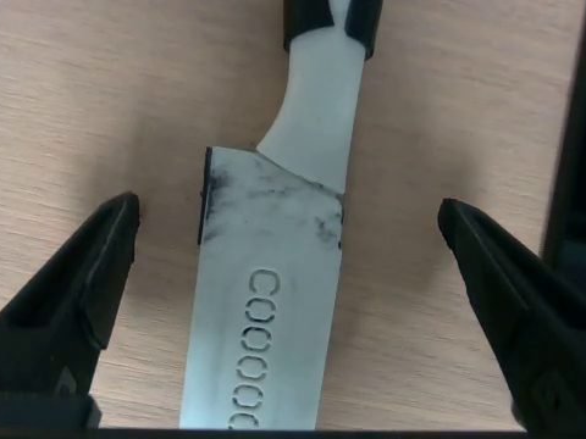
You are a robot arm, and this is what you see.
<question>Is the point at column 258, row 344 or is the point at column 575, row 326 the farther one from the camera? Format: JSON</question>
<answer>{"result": "point at column 258, row 344"}</answer>
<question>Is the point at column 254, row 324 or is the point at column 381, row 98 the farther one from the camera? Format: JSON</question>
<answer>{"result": "point at column 381, row 98"}</answer>
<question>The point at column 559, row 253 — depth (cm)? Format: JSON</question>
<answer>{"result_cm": 15.0}</answer>
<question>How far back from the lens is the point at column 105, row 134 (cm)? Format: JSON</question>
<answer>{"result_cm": 13.2}</answer>
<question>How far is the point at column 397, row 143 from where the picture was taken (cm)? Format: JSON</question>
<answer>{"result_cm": 14.6}</answer>
